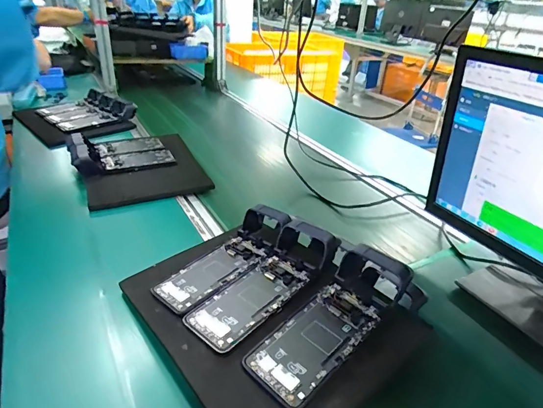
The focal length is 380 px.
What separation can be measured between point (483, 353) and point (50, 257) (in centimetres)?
102.6

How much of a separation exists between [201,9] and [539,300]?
245.4 centimetres

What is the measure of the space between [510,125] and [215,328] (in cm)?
44.5

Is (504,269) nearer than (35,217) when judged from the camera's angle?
Yes

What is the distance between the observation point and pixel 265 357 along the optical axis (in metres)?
0.40

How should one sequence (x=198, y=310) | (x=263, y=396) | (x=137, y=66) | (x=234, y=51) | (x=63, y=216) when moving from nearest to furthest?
(x=263, y=396)
(x=198, y=310)
(x=63, y=216)
(x=137, y=66)
(x=234, y=51)

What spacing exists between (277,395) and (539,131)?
42.8 cm

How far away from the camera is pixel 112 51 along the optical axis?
1316 mm

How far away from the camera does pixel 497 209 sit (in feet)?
1.80

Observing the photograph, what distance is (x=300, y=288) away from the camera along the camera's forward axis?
48.5 cm

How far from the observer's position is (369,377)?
15.58 inches

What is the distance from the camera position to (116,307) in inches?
35.71

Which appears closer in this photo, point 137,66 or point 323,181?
point 323,181

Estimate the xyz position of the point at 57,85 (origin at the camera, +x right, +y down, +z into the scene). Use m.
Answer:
(-0.749, -0.416, 1.339)

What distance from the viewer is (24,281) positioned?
104.8 centimetres

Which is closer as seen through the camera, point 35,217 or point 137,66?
point 35,217

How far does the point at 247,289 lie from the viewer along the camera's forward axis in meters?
0.50

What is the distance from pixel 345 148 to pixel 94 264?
1964 mm

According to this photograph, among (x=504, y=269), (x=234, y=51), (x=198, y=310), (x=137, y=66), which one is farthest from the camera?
(x=234, y=51)

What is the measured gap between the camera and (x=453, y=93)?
54.2 centimetres

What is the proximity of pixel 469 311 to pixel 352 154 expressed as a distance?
7.062ft

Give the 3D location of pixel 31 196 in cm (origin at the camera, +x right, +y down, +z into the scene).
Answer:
(-63.5, -2.0, 101.1)

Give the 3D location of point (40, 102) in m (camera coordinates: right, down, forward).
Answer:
(-0.771, -0.340, 1.280)
